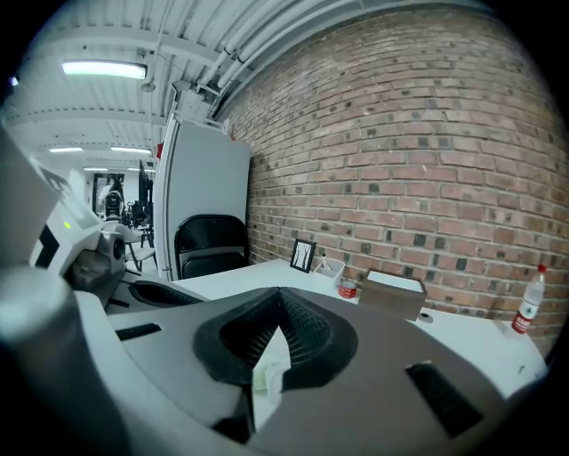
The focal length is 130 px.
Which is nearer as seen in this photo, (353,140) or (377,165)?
(377,165)

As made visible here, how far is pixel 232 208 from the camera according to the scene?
0.837 meters

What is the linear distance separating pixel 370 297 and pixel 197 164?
0.982m

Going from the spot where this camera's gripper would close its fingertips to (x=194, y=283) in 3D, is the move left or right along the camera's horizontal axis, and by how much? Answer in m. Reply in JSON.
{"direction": "left", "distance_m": 0.330}

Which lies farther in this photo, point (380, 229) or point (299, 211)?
point (299, 211)

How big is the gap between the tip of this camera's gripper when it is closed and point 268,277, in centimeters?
49.0

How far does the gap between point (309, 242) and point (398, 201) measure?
1.361 ft

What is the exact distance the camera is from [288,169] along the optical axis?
73.9 centimetres

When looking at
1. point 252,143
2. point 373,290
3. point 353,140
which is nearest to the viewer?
point 373,290

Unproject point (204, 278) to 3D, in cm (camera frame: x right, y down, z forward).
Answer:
(-32.2, 22.0, 47.8)

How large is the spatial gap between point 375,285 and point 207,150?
3.280ft

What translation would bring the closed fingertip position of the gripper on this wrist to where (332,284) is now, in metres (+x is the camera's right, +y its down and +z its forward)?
(0.186, 0.169, 0.347)

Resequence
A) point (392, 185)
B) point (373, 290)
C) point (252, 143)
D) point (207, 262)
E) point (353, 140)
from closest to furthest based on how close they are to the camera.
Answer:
point (373, 290)
point (392, 185)
point (353, 140)
point (207, 262)
point (252, 143)

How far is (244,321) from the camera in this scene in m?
0.062

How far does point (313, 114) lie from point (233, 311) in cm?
86.2

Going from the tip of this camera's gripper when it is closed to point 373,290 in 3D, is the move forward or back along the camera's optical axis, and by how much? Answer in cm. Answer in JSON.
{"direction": "forward", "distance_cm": 23.8}

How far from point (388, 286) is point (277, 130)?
1.000 metres

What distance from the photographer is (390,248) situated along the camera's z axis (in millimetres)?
412

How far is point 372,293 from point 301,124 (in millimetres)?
861

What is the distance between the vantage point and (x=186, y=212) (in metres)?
0.630

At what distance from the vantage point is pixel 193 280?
44.5 centimetres

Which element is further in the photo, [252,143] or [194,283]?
[252,143]

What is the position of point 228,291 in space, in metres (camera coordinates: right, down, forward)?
(-0.191, 0.238, 0.424)

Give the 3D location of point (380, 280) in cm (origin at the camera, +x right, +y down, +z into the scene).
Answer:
(31.9, 18.5, 36.8)

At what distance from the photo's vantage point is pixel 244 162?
85.5 centimetres

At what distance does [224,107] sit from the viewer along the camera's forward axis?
5.062 ft

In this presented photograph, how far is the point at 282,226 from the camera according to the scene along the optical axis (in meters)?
0.782
